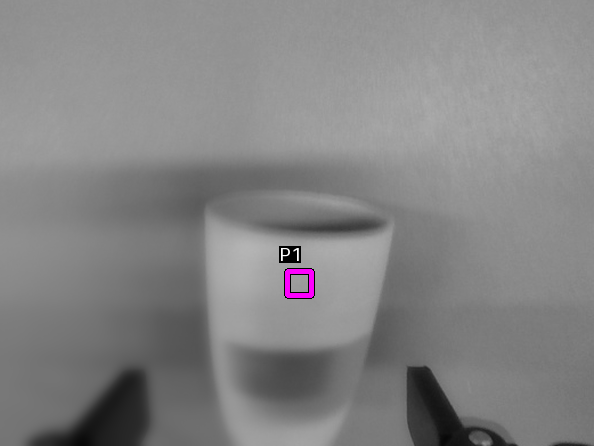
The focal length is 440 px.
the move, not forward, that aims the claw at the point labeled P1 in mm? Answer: 8 mm to the right / 36 mm up
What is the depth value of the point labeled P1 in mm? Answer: 157 mm
